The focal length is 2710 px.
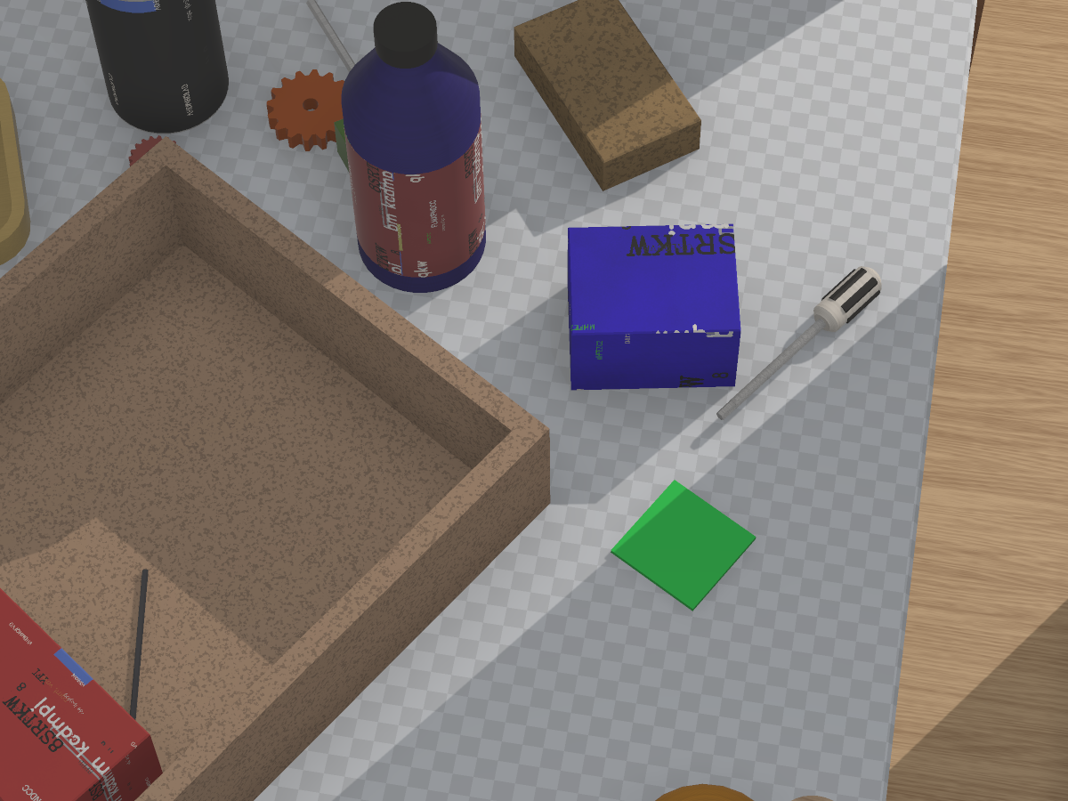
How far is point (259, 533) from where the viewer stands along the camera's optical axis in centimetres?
134.2

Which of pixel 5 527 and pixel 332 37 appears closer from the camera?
pixel 5 527

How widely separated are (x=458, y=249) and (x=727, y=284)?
0.469 ft

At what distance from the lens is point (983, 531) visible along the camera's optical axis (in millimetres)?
2272

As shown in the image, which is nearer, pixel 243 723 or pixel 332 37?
pixel 243 723

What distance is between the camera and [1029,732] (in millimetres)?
2179

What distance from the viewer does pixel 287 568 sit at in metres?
1.332

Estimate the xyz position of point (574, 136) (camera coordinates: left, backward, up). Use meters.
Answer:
(-0.022, -1.453, 0.142)

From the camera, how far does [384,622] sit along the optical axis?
1.269 m

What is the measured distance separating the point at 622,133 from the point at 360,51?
0.542 feet

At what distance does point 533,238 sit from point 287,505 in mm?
203

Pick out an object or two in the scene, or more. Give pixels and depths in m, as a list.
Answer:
- bottle (415,155): 1.310 m

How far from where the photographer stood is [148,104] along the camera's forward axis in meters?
1.442

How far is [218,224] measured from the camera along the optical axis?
1.373m

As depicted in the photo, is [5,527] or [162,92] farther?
[162,92]

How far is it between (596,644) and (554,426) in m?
0.124

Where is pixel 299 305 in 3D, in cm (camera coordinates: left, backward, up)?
(11.9, -137.1, 4.8)

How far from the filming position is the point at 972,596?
7.353 ft
